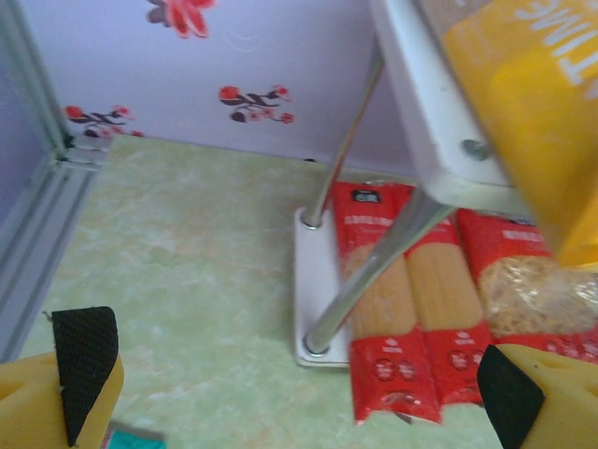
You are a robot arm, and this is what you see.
How far is the metal leg near (x=422, y=212) beyond where the jaws currently end, along the gripper axis?
[a] 1.1 inches [b] 0.6 inches [c] 3.7 inches [d] 2.0 inches
[c] 3.7 inches

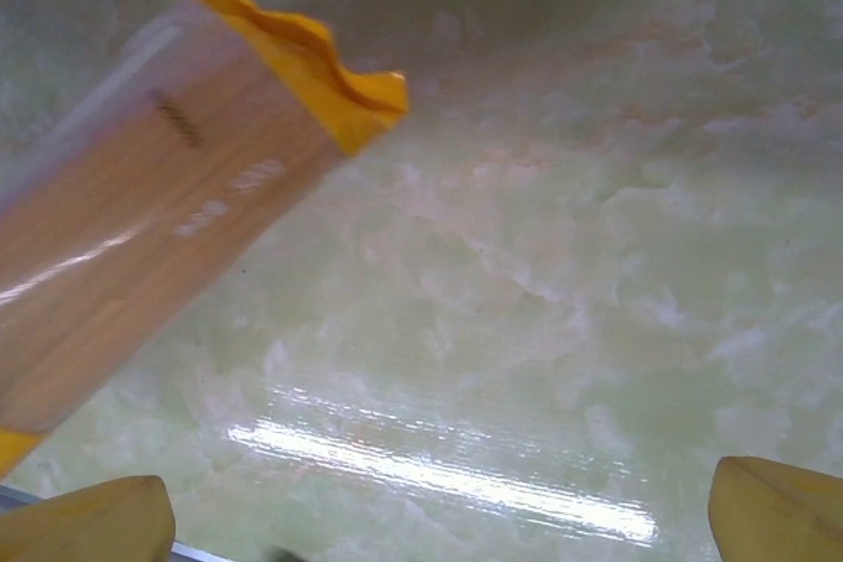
How far is the spaghetti package near (x=229, y=107) beyond where the jaws currently end, along the gripper axis?
[a] 5.3 inches [b] 3.2 inches [c] 2.0 inches
[b] 3.2 inches

